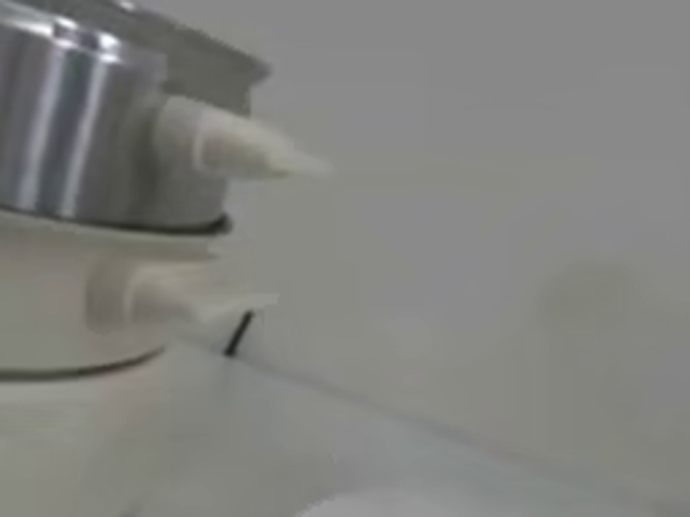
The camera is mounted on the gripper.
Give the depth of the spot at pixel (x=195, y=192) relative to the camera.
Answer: 349 mm
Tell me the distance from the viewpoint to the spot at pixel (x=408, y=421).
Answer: 706 mm
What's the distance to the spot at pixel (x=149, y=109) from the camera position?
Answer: 321 mm
